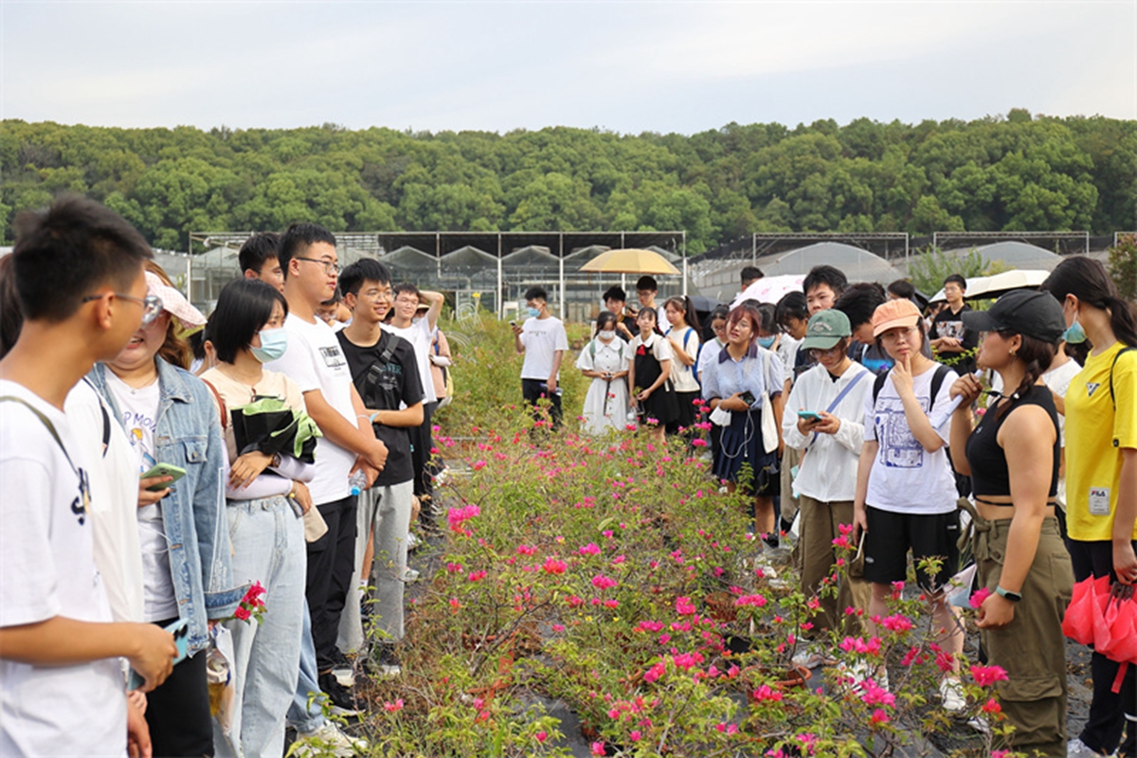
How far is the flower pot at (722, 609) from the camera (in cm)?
438.7
